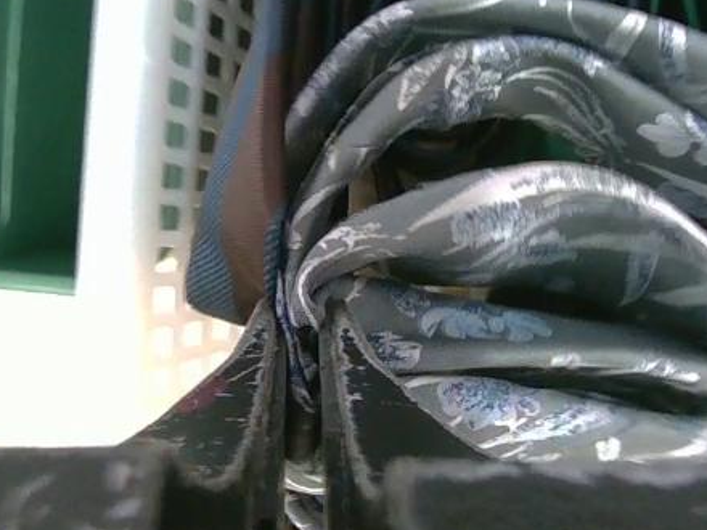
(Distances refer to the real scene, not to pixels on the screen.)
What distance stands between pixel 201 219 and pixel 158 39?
44 mm

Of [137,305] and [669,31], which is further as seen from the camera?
[137,305]

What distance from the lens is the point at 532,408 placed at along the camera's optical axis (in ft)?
0.48

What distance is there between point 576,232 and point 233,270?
2.84 inches

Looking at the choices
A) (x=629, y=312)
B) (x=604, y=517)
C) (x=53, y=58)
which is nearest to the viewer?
(x=604, y=517)

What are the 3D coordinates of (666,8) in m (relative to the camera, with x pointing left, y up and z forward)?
(-0.084, 0.069, 0.185)

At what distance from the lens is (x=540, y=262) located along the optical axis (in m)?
0.15

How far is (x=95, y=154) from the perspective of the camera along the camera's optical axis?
157 millimetres

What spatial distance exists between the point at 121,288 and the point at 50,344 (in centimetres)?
13.9

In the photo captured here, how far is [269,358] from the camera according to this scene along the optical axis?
0.11 m

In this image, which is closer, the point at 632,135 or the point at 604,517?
the point at 604,517

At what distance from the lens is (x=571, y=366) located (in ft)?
0.48

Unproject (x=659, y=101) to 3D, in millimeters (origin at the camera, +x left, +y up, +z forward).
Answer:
(-65, 35, 147)

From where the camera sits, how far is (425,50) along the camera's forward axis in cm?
14.9

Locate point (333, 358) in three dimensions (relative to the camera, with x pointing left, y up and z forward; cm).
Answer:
(0.3, -1.5, 11.0)

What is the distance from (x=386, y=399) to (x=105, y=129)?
0.10 metres

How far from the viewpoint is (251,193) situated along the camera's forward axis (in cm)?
14.2

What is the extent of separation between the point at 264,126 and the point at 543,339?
0.07 meters

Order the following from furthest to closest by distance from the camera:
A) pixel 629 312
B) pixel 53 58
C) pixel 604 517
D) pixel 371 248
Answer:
pixel 53 58 → pixel 629 312 → pixel 371 248 → pixel 604 517

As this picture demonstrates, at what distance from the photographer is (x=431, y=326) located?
0.470ft

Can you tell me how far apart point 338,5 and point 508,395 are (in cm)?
10.5

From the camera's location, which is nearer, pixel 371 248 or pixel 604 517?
pixel 604 517

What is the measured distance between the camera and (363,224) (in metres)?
0.13
